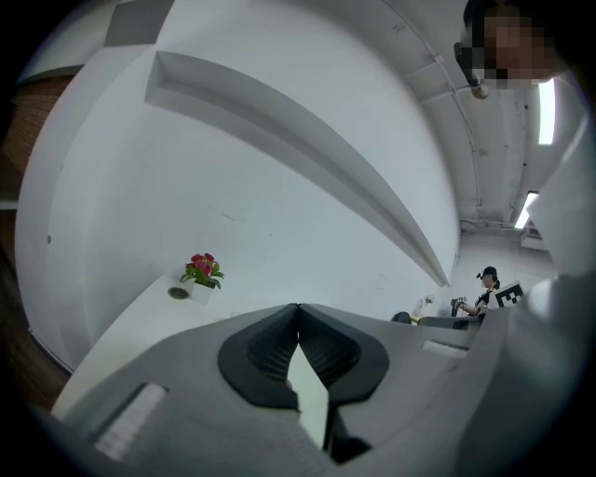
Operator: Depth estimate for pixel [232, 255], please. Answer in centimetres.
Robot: about 51.1 cm
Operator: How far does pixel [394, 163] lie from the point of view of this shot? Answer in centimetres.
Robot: about 65.9 cm
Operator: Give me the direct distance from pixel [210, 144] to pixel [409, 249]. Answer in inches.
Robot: about 65.9 in
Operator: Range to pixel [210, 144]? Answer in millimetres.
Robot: about 433 mm
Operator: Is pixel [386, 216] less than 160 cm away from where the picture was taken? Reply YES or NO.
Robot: YES
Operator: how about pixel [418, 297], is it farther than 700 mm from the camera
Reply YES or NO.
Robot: YES
